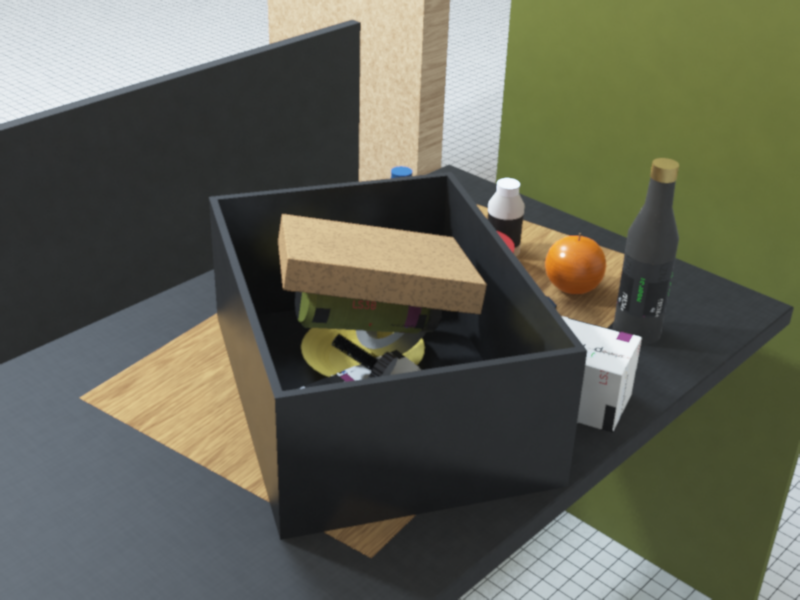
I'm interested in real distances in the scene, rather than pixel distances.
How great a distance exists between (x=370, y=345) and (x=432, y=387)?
282 millimetres

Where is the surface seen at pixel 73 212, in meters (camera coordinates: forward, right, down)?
(1.542, -0.457, -0.123)

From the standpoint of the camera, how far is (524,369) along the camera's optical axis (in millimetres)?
1031

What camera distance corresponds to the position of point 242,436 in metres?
1.19

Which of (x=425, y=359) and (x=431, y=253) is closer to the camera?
(x=431, y=253)

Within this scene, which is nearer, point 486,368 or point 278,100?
point 486,368

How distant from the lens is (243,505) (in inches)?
43.09

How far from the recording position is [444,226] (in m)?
1.39

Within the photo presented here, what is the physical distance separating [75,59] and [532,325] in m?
3.40

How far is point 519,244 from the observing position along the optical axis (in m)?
1.53

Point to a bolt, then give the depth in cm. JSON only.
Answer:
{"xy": [365, 357], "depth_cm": 113.0}

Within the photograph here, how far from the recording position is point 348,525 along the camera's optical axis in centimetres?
107.1

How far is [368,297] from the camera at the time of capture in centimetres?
109.5

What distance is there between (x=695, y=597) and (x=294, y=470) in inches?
46.38

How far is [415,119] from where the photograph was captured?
261.1cm

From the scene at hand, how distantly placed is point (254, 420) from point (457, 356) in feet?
0.96

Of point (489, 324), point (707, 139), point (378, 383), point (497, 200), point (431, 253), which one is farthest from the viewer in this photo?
point (707, 139)

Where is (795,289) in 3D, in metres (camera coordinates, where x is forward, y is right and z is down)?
(1.597, 0.574, -0.015)
